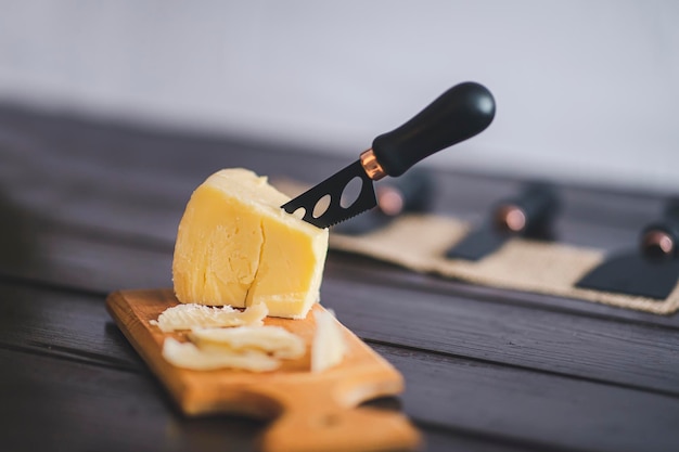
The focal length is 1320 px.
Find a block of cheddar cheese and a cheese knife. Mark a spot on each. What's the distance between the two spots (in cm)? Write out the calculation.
Block of cheddar cheese: at (246, 248), depth ≈ 73.5 cm
Cheese knife: at (398, 153), depth ≈ 72.6 cm
Offset across the image ≈ 9.9 cm
Depth offset = 73.5 − 72.6 = 0.9 cm
Total distance = √(offset across the image² + depth offset²) = √(9.9² + 0.9²) = 9.9 cm
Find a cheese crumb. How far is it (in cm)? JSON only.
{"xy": [208, 317], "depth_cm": 71.9}
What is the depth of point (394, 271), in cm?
92.9
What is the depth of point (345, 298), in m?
0.847
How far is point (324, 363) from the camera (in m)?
0.664
